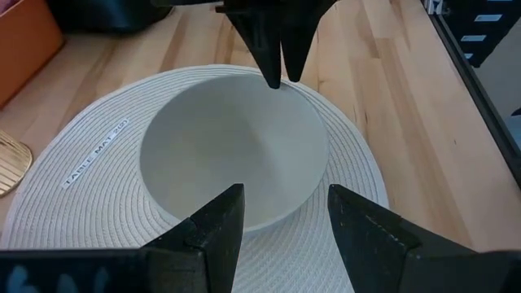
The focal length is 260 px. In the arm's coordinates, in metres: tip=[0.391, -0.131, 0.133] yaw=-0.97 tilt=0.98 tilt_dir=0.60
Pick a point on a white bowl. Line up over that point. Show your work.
White bowl: at (247, 153)
Going straight down, the gripper lands at: (276, 267)
Gap right in the picture ≈ -0.027 m
Gap up in the picture ≈ 0.108 m
Picture right, in the arm's axes = (cos(yaw), sin(yaw)) = (cos(-0.97), sin(-0.97)) = (0.565, -0.825)
Picture up, in the arm's axes = (-sin(yaw), cos(yaw)) = (0.825, 0.565)
Move = gap right × picture right + gap up × picture up = -0.027 × (0.565, -0.825) + 0.108 × (0.825, 0.565) = (0.074, 0.083) m
New position = tip + move = (0.391, -0.131) + (0.074, 0.083) = (0.465, -0.048) m
Length of the move = √(0.074² + 0.083²) = 0.111 m
Lined up before the move (within 0.02 m)? 0.111 ≥ 0.02, so no
